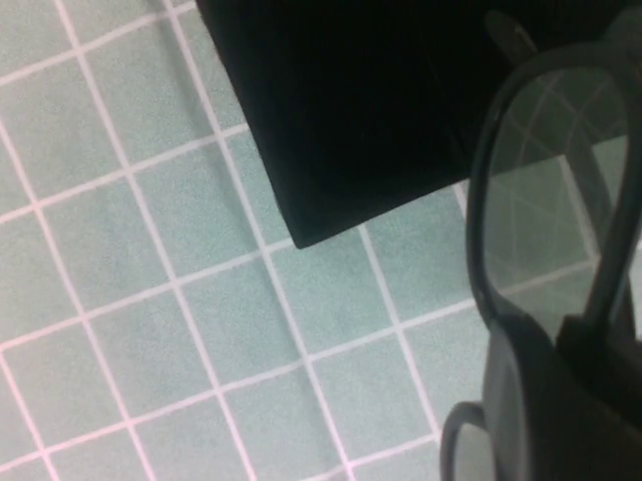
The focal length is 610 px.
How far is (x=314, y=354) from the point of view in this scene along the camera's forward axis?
25.1cm

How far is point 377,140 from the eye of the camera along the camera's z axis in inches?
8.62

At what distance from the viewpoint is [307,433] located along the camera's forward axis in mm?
255

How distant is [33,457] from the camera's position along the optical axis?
26.0cm

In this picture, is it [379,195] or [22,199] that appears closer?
[379,195]

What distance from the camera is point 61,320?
0.825 feet

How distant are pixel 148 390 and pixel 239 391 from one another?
0.038 m

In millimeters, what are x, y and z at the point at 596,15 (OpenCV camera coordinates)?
(100, -86, 220)

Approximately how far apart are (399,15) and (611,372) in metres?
0.164

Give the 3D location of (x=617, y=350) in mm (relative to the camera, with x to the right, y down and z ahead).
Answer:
(46, 15, 95)

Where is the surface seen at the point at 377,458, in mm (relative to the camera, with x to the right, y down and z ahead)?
(25, 86, 256)

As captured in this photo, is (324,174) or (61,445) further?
(61,445)

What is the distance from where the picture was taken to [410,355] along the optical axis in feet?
0.820

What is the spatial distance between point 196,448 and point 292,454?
0.133ft

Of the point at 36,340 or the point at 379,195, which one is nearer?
the point at 379,195

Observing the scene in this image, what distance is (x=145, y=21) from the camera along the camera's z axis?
0.771ft

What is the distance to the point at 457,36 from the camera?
21.5cm

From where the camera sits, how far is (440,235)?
0.798 feet

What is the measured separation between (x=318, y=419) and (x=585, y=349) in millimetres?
174

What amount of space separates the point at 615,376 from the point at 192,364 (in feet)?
0.643

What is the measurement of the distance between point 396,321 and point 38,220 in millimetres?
150
